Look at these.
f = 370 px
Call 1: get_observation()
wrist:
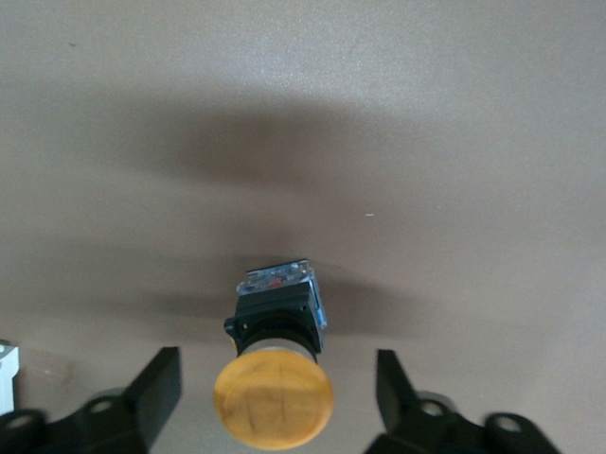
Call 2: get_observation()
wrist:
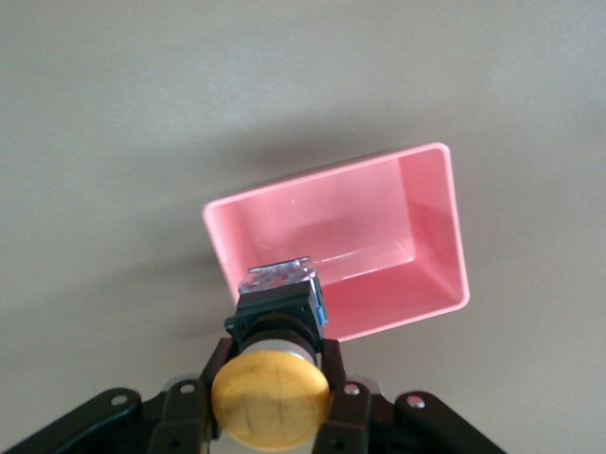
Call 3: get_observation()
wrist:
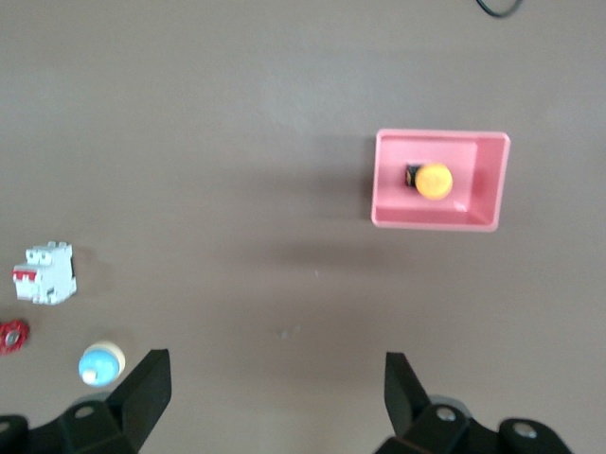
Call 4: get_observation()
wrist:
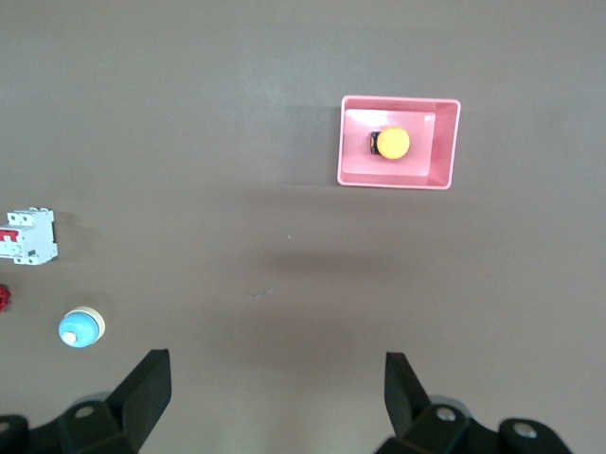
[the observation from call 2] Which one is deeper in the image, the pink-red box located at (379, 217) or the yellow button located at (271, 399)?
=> the pink-red box
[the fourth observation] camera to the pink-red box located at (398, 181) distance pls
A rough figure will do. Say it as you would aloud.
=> fifty centimetres
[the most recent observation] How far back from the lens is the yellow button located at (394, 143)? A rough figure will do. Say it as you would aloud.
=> forty-four centimetres
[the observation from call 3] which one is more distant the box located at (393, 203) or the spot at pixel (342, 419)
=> the spot at pixel (342, 419)
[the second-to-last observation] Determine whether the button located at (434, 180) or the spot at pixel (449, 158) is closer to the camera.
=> the button located at (434, 180)
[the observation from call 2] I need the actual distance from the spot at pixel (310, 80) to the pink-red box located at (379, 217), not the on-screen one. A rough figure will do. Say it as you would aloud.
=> eleven centimetres
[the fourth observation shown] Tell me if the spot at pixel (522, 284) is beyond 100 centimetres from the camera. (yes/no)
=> no
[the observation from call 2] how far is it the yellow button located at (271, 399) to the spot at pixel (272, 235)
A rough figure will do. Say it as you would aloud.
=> eighteen centimetres
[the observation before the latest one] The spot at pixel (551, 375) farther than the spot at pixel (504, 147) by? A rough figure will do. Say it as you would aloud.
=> thirteen centimetres
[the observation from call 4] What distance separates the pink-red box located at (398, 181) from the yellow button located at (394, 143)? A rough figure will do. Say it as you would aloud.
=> eight centimetres
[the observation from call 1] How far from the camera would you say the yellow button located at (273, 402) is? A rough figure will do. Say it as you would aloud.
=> eleven centimetres
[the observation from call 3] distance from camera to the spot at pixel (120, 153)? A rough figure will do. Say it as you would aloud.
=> fifty centimetres
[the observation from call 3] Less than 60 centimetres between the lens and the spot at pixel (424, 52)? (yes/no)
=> yes
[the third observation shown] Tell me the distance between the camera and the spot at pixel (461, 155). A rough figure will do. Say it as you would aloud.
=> forty-seven centimetres
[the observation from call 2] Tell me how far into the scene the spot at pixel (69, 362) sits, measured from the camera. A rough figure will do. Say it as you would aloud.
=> thirty centimetres
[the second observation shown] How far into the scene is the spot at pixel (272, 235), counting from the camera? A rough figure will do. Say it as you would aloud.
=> twenty-nine centimetres
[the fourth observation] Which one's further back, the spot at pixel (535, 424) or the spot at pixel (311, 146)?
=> the spot at pixel (311, 146)
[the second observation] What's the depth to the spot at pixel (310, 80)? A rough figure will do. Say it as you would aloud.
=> twenty-six centimetres
